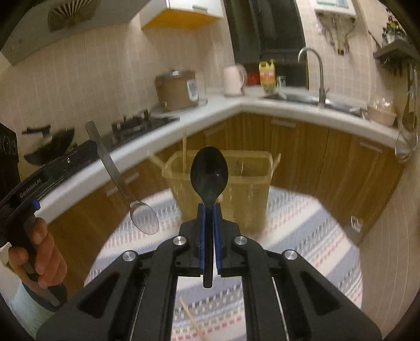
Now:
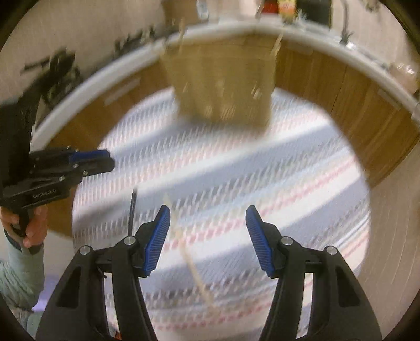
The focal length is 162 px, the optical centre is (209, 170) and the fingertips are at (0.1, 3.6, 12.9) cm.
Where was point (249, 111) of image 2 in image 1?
[247, 218]
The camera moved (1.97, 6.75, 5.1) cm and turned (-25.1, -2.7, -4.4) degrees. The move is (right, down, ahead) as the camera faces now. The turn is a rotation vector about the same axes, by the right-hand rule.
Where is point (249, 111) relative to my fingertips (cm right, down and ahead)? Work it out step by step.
In image 1: (247, 218)
Lens distortion: too large to triangulate
Depth by eye ≈ 25.1 cm
Right of the camera ≈ 6.7 cm
Down from the camera ≈ -9.9 cm
From the fingertips = (right, down, depth) − fingertips = (6.7, -9.9, 25.1) − (0.1, 3.6, 12.9) = (6.6, -13.5, 12.2) cm
Between the fingers? no
